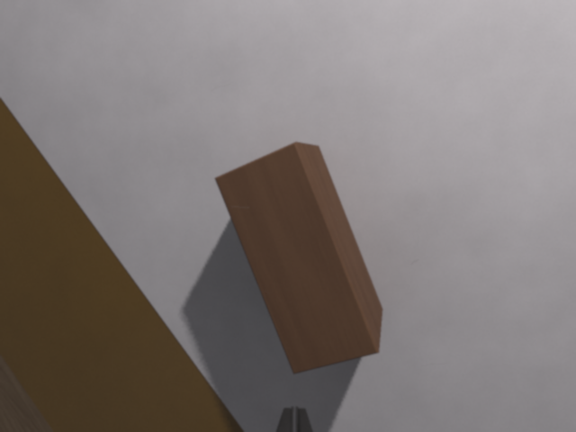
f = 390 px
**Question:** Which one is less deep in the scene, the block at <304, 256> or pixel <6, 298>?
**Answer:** block at <304, 256>

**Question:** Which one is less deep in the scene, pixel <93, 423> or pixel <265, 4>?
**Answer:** pixel <265, 4>

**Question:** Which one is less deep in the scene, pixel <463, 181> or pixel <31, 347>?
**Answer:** pixel <463, 181>

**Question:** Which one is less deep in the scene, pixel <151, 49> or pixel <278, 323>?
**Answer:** pixel <278, 323>

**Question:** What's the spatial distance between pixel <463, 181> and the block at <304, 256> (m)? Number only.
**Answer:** 0.111

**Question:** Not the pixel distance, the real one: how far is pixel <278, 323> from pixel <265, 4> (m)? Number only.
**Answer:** 0.198

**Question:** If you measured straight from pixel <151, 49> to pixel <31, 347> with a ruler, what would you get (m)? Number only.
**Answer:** 0.280

